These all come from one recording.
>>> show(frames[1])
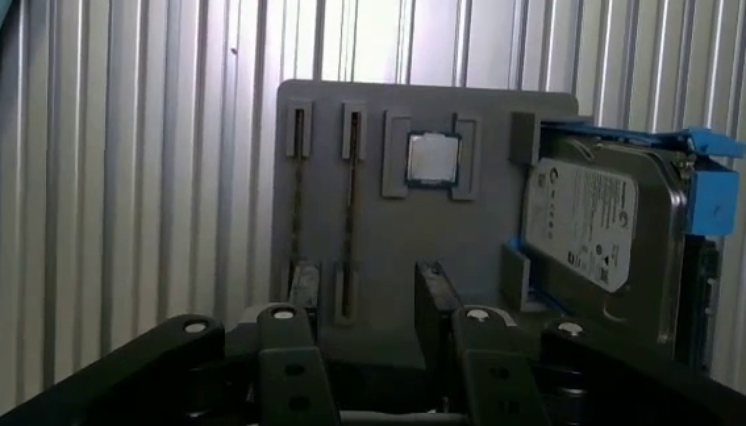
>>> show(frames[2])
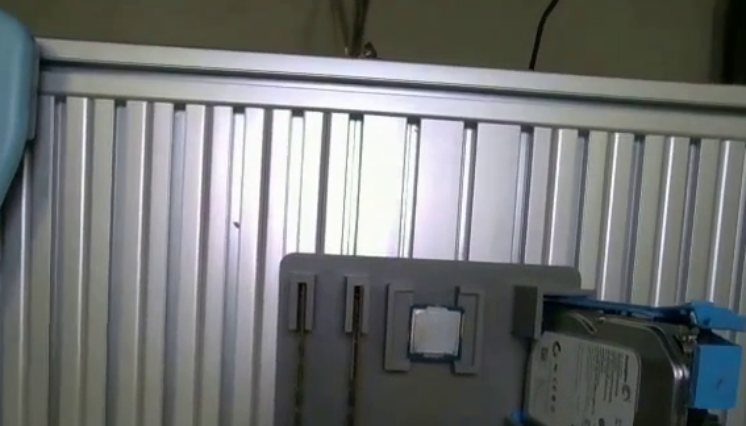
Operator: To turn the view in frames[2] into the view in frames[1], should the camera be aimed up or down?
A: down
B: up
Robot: A
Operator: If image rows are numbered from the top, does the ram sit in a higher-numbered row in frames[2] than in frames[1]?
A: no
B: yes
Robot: B
